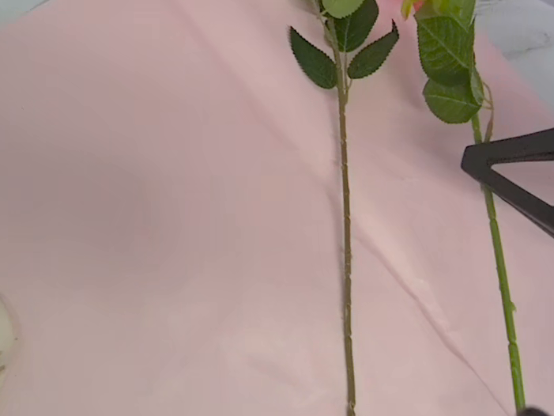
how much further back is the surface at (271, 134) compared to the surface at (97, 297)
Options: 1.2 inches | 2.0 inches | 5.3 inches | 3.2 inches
3.2 inches

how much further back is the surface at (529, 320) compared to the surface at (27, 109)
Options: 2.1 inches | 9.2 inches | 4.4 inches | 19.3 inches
4.4 inches

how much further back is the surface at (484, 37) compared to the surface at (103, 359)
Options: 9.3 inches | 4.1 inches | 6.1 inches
9.3 inches

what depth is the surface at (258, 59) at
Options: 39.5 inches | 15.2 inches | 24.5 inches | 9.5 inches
15.2 inches

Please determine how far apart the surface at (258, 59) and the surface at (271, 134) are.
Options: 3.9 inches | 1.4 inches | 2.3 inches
2.3 inches

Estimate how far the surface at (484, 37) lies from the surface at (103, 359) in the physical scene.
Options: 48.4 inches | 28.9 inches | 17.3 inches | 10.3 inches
17.3 inches

